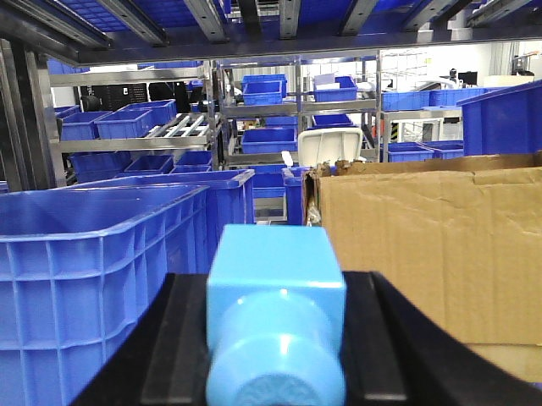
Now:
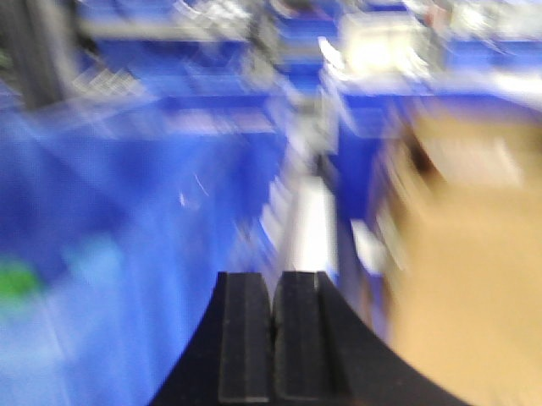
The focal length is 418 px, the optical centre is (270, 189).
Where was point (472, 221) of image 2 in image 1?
[357, 189]
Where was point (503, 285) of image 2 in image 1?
[384, 233]
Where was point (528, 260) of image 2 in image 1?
[395, 213]
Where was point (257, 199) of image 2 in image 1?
hidden
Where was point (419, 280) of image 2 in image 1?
[331, 236]
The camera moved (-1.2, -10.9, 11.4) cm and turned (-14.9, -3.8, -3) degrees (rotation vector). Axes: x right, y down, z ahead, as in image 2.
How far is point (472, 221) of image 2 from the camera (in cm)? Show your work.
Same point in image 1: (357, 189)
Lens distortion: small
Without the rotation = (357, 189) rotated by (14.9, 3.8, 3) degrees = (393, 82)
Disparity in y = 82 − 221 = -139 px
Pixels from centre = 82 − 189 = -107 px
Depth = (focal length × move down − pixels from centre × move ahead) / disparity = (418 × (-10.9) − (-107) × 11.4) / (-139) = (-4556.2 − (-1219.8)) / (-139) = -3336.4 / (-139) = 24.0 cm
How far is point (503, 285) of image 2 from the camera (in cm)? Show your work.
Same point in image 1: (384, 233)
Lens distortion: small
Without the rotation = (384, 233) rotated by (14.9, 3.8, 3) degrees = (415, 130)
Disparity in y = 130 − 285 = -155 px
Pixels from centre = 130 − 189 = -59 px
Depth = (focal length × move down − pixels from centre × move ahead) / disparity = (418 × (-10.9) − (-59) × 11.4) / (-155) = (-4556.2 − (-672.6)) / (-155) = -3883.6 / (-155) = 25.1 cm
